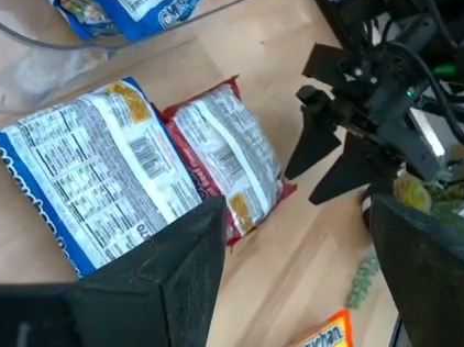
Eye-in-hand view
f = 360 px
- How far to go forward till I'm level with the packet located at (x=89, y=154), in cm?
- 11.2 cm
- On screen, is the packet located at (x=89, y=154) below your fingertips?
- no
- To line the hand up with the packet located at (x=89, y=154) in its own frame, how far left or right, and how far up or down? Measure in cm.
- left 12.2 cm, then down 2.1 cm
